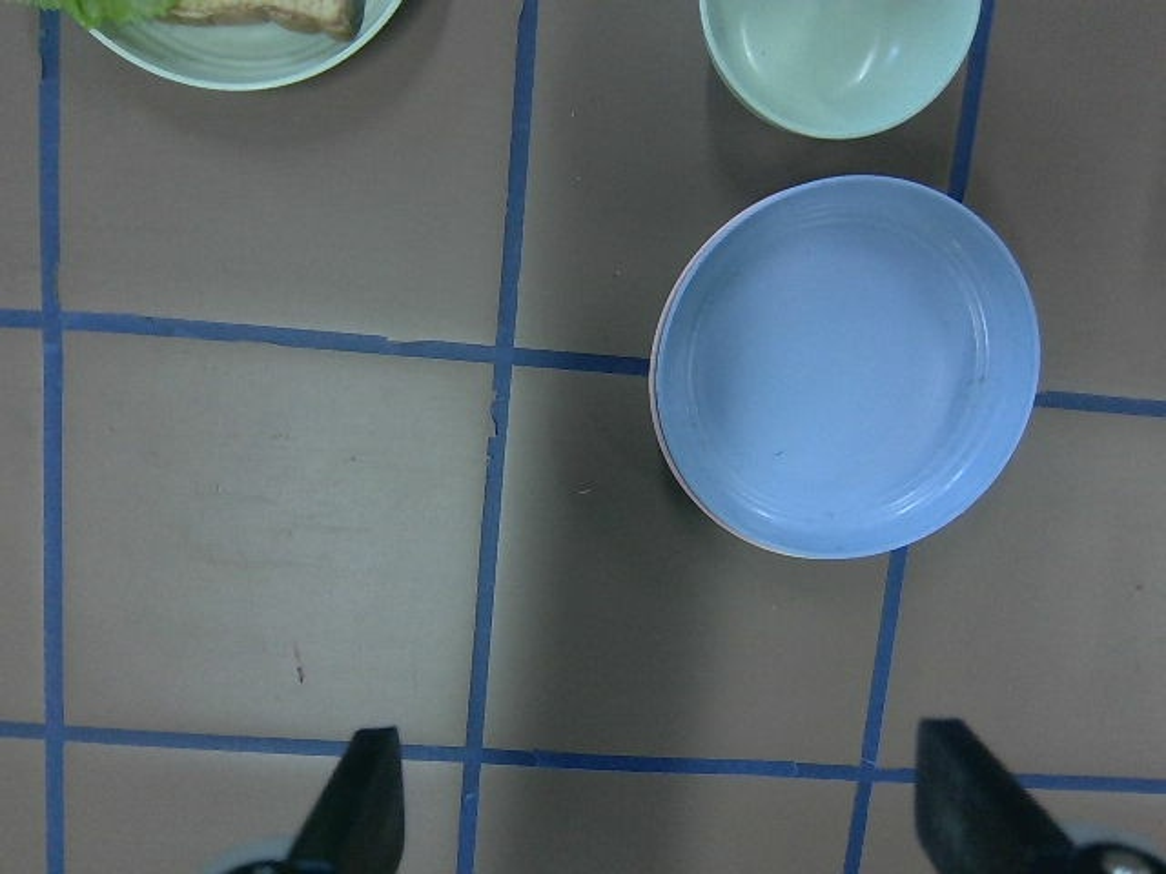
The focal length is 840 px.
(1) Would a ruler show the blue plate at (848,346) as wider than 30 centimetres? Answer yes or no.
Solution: no
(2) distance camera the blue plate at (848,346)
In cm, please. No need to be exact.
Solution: roughly 48 centimetres
